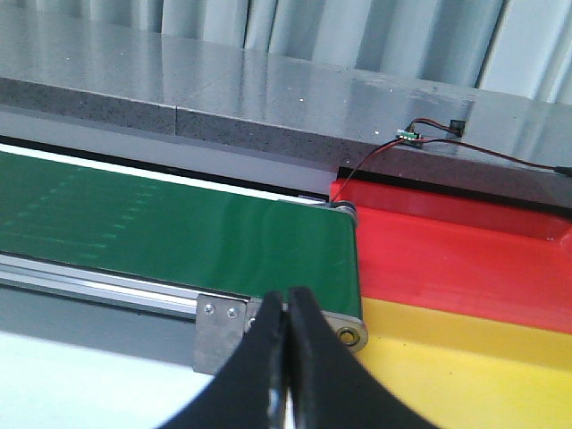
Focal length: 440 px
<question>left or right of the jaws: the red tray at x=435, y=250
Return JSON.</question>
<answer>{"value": "right"}</answer>
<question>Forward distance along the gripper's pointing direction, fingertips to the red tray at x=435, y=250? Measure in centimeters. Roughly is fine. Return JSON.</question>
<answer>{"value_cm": 37}</answer>
